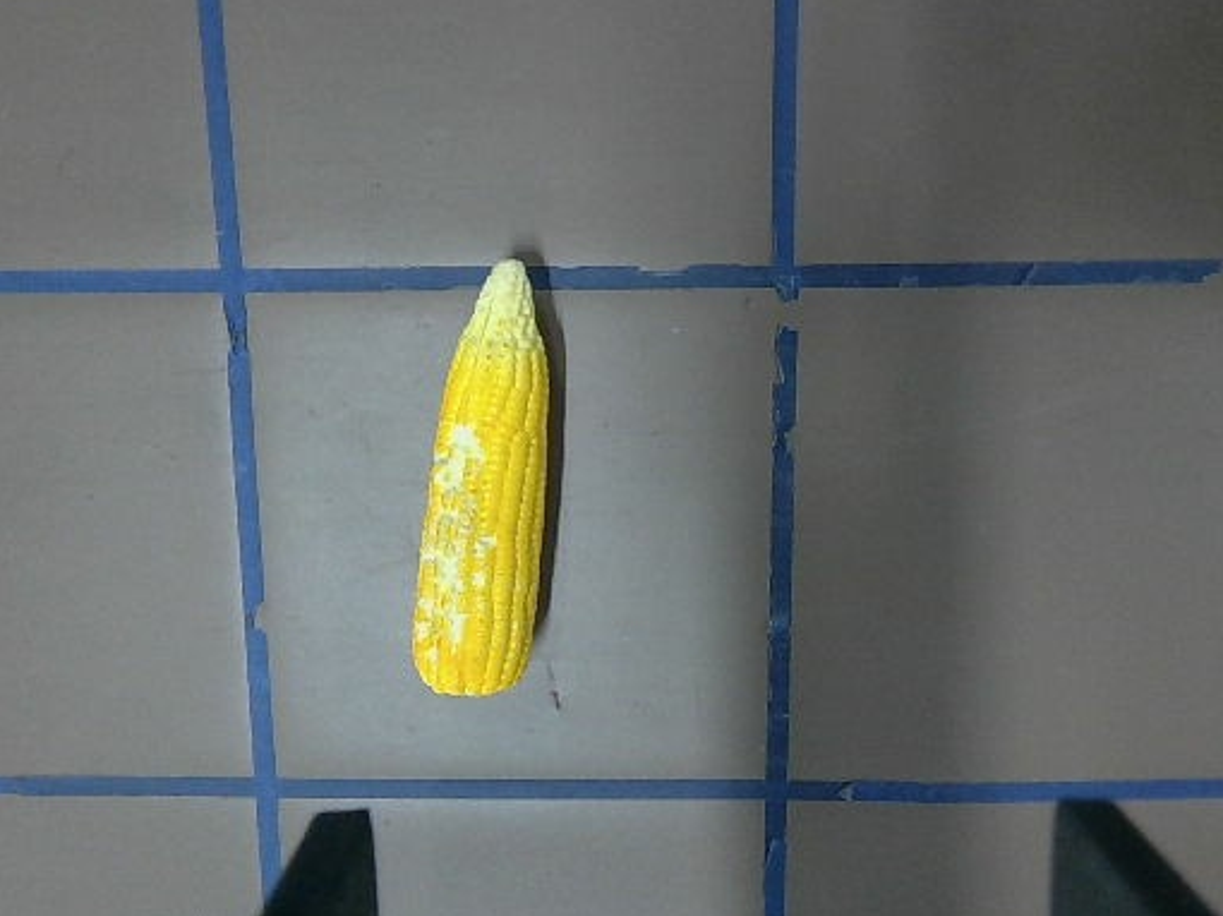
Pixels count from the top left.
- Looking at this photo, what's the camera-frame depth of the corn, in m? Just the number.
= 0.463
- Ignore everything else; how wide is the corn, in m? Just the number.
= 0.046
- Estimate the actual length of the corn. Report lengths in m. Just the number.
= 0.187
